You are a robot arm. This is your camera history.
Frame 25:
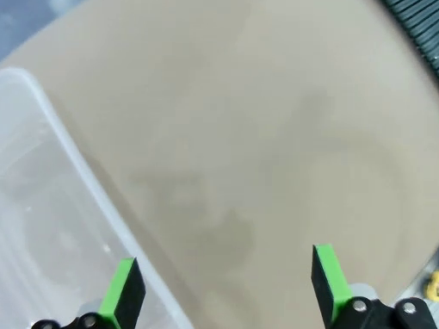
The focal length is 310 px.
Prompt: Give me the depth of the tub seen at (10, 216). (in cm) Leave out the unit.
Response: 32.0

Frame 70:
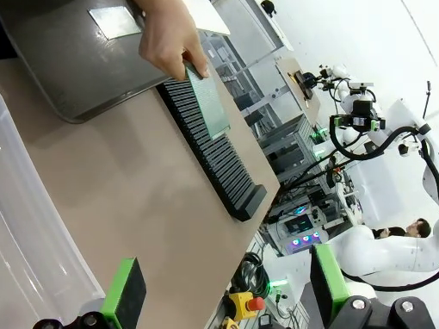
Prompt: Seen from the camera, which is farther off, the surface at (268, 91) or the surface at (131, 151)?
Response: surface at (268, 91)

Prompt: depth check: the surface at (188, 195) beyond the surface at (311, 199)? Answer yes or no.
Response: no

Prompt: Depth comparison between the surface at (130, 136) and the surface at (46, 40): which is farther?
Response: surface at (130, 136)

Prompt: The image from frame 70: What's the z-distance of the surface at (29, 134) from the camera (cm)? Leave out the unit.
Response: 41.1

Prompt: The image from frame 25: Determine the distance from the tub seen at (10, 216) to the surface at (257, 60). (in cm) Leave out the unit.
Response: 36.8

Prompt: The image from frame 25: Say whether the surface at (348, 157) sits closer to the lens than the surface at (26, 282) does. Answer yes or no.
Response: no

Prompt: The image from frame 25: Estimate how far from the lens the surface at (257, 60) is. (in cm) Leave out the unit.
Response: 38.2

